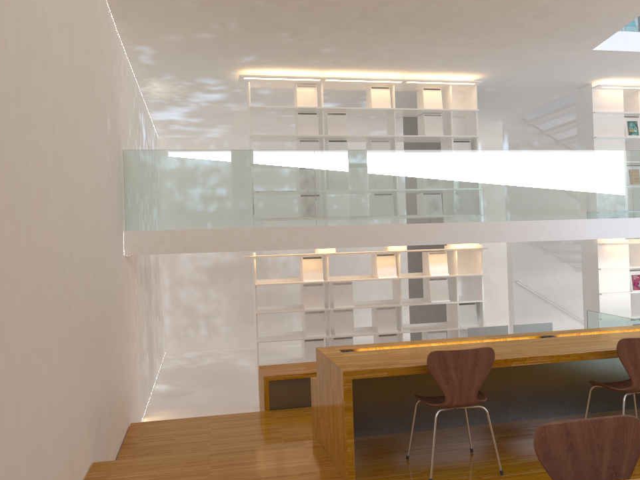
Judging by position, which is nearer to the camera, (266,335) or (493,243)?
(266,335)

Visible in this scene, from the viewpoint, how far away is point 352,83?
23.5 ft

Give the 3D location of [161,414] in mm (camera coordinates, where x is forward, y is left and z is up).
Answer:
(6718, 1796, -1978)

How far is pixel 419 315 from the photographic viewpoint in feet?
29.9

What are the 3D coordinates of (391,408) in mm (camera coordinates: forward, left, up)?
(3944, -479, -1125)

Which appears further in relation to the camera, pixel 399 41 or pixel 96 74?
pixel 399 41

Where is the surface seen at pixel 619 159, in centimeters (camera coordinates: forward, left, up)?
(659, -335, 91)

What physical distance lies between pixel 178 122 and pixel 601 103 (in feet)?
20.4

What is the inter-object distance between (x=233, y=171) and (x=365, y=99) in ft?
10.6

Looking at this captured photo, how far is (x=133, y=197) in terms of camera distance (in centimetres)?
556

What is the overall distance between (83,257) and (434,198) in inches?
147

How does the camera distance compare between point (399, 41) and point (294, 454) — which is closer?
point (294, 454)

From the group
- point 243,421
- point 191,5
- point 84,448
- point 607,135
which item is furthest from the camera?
point 607,135

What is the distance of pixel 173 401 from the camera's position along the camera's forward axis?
7.29 metres

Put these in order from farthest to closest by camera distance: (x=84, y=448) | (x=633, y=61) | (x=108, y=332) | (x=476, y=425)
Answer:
(x=633, y=61) > (x=108, y=332) > (x=476, y=425) > (x=84, y=448)

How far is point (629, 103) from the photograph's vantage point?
8.13 metres

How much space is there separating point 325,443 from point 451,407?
0.90m

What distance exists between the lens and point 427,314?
8.80 metres

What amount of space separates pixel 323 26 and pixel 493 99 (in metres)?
3.93

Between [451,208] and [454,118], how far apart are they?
201cm

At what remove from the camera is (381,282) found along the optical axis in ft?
37.7

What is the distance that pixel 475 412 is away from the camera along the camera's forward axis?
4.06 meters

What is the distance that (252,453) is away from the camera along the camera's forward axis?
144 inches
